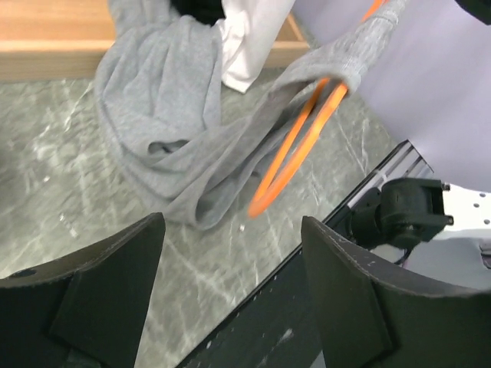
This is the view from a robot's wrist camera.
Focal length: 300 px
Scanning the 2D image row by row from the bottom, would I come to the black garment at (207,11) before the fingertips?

no

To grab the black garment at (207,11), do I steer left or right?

left

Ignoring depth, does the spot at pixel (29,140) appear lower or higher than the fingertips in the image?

higher

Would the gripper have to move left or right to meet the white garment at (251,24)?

right

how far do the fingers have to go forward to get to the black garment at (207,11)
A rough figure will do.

about 40 cm

